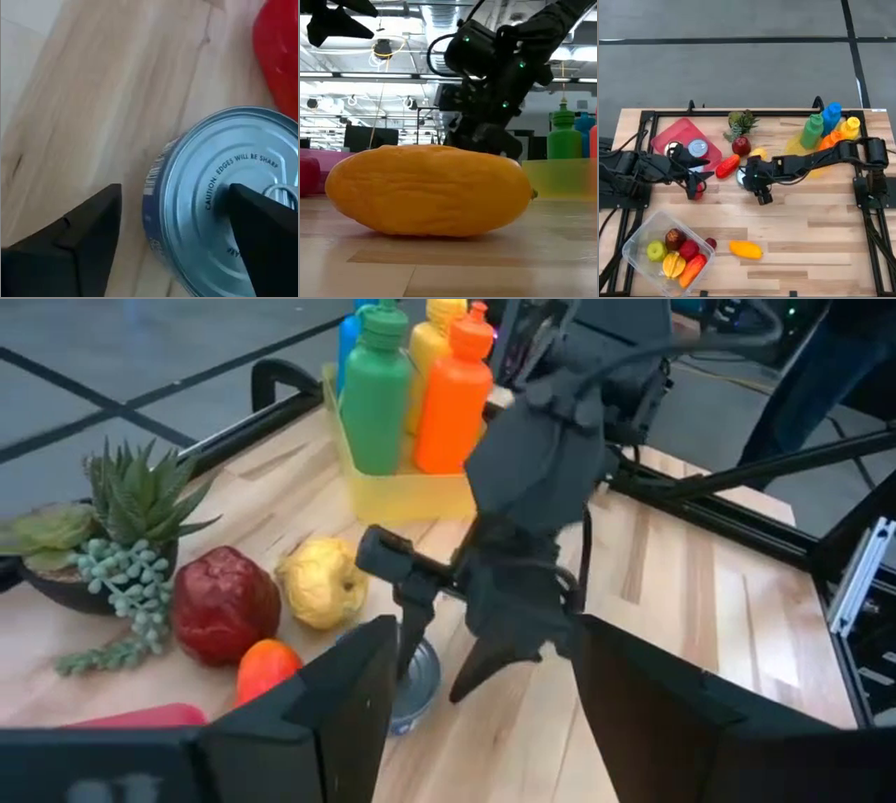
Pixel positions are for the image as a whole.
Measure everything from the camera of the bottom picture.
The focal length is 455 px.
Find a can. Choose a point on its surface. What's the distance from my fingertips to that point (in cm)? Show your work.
Where the fingertips would meet: at (493, 635), depth ~ 11.0 cm
Can: at (408, 688), depth ~ 35.1 cm
Forward = object depth - fingertip depth = 35.1 - 11.0 = 24.1 cm
Right of the fingertips ~ -4.3 cm
Down from the fingertips ~ 8.4 cm
Distance = sqrt(forward**2 + right**2 + down**2) = sqrt(24.1**2 + (-4.3)**2 + 8.4**2) = 25.9 cm
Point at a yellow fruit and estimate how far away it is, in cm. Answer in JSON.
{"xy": [320, 580], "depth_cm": 35.4}
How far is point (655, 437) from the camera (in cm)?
283.6
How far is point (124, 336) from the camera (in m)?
2.347
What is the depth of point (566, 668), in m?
0.419
